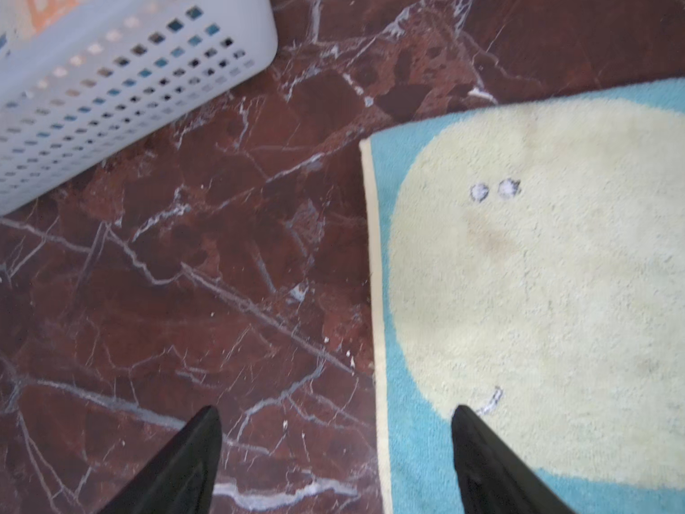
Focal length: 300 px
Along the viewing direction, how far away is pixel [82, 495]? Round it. Around 23 cm
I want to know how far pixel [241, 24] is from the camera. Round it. Around 15 cm
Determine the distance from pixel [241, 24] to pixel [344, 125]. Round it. Around 7 cm
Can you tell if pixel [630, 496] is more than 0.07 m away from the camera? Yes
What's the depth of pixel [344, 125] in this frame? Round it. Around 19 cm
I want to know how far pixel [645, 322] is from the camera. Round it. Around 15 cm
